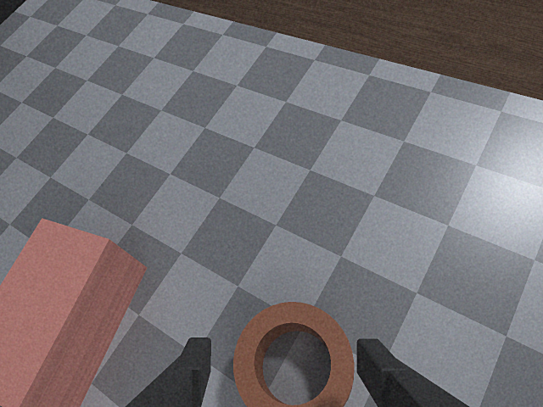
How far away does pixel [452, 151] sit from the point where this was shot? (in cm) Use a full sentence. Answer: From where the picture was taken, pixel [452, 151] is about 22.3 centimetres away.
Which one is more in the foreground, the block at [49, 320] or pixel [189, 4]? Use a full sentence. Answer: The block at [49, 320] and pixel [189, 4] differ in depth, and the closer of them is the block at [49, 320].
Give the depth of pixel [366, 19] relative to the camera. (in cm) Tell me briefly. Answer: The distance between the lens and pixel [366, 19] is 137.6 centimetres.
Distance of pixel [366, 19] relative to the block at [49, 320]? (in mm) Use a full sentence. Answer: The real-world distance between the block at [49, 320] and pixel [366, 19] is approximately 1437 millimetres.
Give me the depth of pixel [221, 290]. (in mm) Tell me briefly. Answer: Pixel [221, 290] appears at a camera distance of 209 millimetres.
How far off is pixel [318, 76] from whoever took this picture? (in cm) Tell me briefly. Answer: Looking through the camera, pixel [318, 76] is about 26.5 centimetres away.
